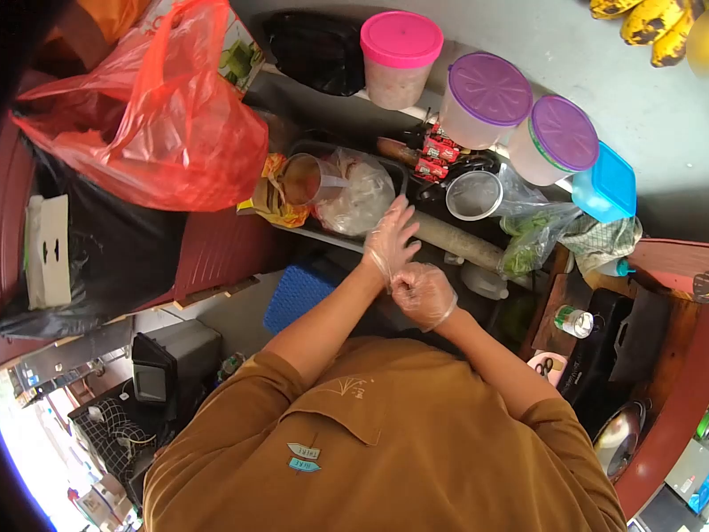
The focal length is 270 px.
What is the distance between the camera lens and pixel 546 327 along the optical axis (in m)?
0.62

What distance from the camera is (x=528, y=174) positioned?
1.430 feet

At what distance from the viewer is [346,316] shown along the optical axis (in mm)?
419

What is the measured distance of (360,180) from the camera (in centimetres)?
75.9

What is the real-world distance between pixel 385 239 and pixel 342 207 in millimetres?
381

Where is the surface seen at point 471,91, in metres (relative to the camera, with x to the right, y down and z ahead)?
(0.166, -0.268, 0.324)

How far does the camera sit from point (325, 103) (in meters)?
0.82

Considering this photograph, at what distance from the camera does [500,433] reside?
20.9 centimetres

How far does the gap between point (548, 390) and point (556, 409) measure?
0.04m

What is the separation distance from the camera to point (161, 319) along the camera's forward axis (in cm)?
162.6

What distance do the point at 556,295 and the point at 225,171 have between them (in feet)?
2.61

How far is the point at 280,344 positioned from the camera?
40.5 cm

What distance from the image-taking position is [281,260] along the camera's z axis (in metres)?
1.17

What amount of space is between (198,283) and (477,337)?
27.13 inches

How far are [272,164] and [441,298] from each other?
1.846 feet

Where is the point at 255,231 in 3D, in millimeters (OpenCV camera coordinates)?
(-350, -120, 918)

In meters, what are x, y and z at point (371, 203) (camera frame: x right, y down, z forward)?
(0.045, -0.175, 0.750)

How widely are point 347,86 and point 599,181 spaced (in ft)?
1.65
